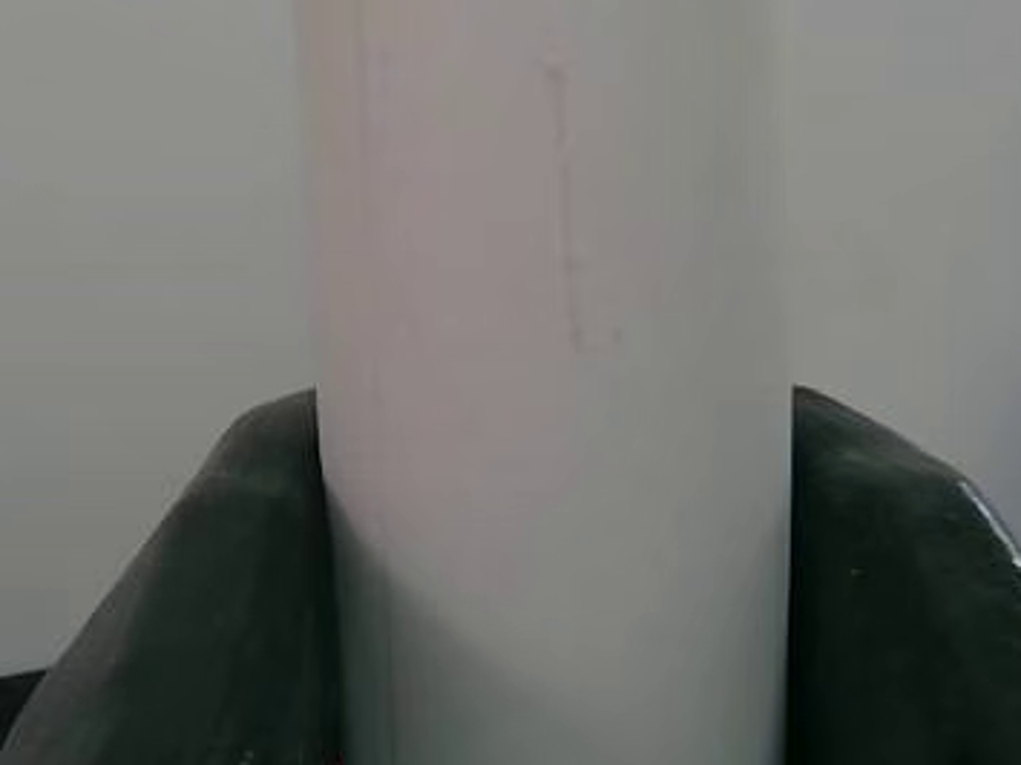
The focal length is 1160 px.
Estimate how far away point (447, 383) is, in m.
0.069
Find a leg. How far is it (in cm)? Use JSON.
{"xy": [556, 392], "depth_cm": 6.8}
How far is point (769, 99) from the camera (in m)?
0.073
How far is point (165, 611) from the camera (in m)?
0.064
